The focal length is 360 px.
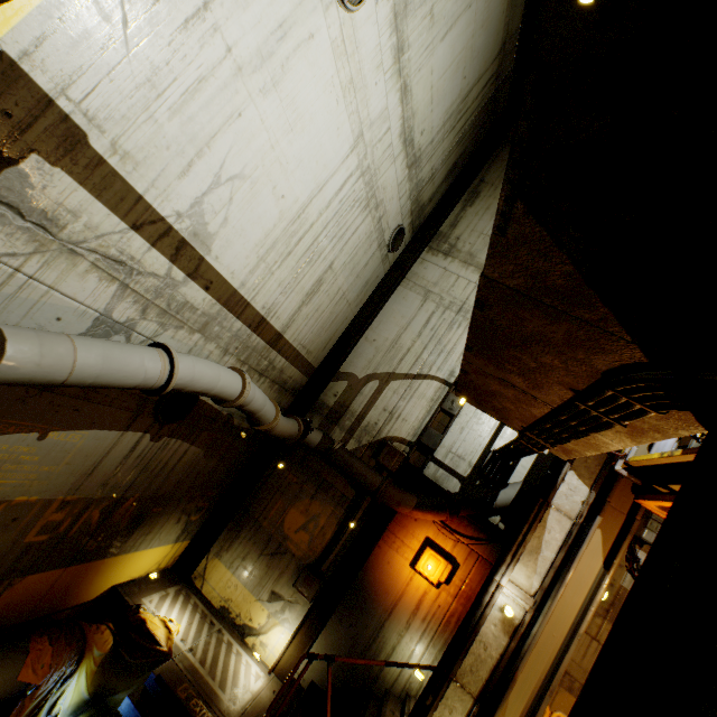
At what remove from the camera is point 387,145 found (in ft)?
24.6

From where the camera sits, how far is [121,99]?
3.51 m

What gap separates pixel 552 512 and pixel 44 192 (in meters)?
7.79

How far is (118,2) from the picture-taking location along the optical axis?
315 cm

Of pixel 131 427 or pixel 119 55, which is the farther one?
pixel 131 427

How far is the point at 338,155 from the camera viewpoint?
254 inches

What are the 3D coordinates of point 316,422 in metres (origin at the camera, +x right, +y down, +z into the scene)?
(-1.15, 1.77, 9.84)

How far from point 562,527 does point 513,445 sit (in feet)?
5.23

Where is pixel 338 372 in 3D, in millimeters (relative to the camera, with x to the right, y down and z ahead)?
(-558, 399, 10211)

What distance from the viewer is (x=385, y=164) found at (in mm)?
7812

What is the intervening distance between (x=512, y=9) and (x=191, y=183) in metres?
9.83

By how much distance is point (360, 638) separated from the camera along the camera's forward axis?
26.2 ft

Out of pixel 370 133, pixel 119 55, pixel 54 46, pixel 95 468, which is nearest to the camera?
pixel 54 46

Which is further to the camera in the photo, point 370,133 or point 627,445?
point 370,133

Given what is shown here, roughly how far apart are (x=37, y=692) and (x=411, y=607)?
6.49 m

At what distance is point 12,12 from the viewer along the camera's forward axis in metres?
2.72

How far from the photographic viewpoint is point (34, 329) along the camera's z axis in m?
3.05

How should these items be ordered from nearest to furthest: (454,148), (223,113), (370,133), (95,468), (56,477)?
(223,113) → (56,477) → (95,468) → (370,133) → (454,148)

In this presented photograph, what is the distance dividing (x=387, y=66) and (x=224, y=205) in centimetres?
402

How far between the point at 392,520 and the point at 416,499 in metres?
1.05

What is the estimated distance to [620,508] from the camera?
564 centimetres

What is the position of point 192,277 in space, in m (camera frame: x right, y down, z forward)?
(-2.42, -1.18, 5.22)
